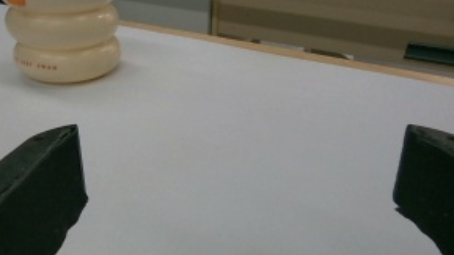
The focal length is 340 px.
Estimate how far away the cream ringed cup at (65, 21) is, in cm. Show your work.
Physical span ≈ 9.7 cm
Endpoints: (6, 25), (116, 18)
Apparent span = √((116 - 6)² + (25 - 18)²) = 110 px
Distance from the camera = focal length · physical span / apparent span = 340 · 9.7 / 110 = 30.0 cm
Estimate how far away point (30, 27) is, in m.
0.296
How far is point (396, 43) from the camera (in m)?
1.285
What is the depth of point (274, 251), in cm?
17.0
